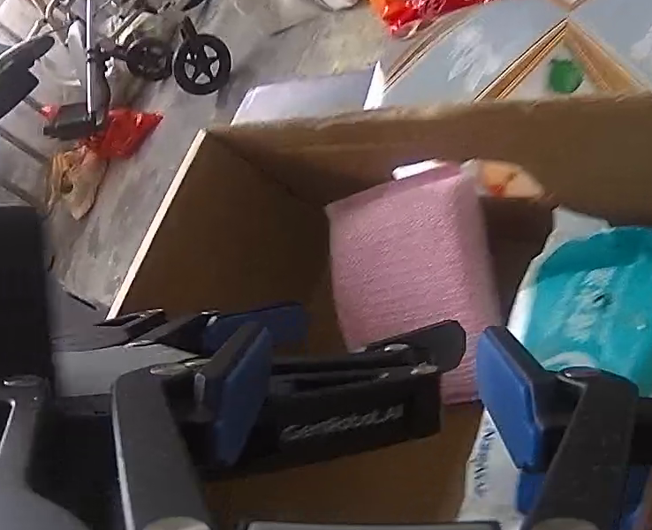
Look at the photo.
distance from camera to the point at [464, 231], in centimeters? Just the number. 28.5
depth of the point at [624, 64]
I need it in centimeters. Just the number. 34.3
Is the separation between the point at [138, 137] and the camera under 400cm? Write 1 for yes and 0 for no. 1
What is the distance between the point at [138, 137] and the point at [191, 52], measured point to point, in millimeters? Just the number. 366
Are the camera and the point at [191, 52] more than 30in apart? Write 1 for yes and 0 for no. 1
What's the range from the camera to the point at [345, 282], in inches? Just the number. 13.0
